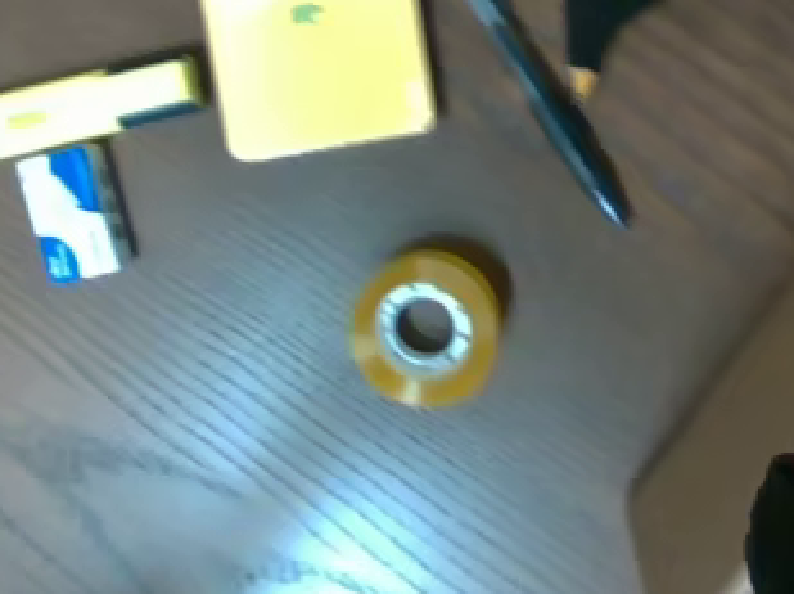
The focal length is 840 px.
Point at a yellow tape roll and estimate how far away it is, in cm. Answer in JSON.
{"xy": [425, 376], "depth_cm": 30.8}
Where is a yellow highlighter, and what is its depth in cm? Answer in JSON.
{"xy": [50, 114], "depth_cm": 33.2}
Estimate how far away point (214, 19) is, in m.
0.318
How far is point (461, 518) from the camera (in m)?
0.328
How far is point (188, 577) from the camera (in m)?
0.354
